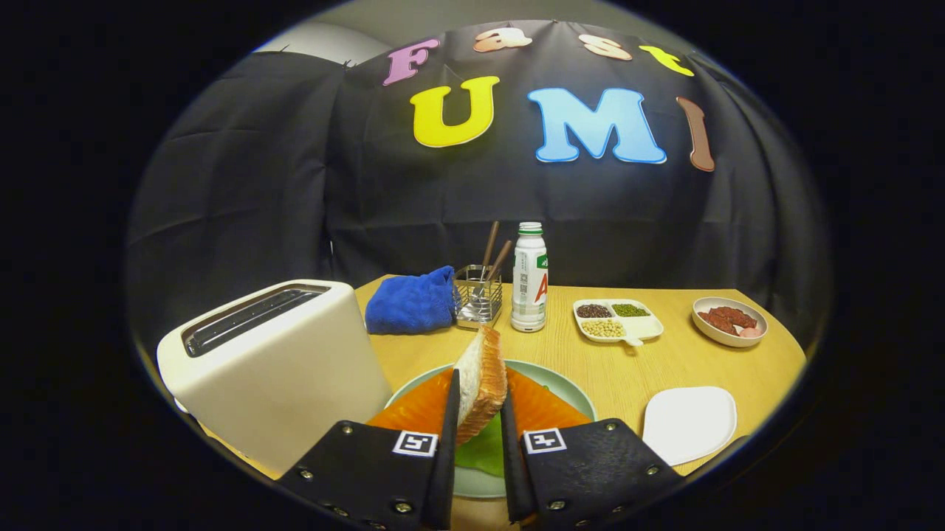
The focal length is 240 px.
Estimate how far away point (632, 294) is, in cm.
53.0
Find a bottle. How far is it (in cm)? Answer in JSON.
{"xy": [529, 276], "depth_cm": 37.8}
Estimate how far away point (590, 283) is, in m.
0.621
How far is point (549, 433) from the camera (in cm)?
6.4
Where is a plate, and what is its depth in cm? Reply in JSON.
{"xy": [568, 383], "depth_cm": 22.7}
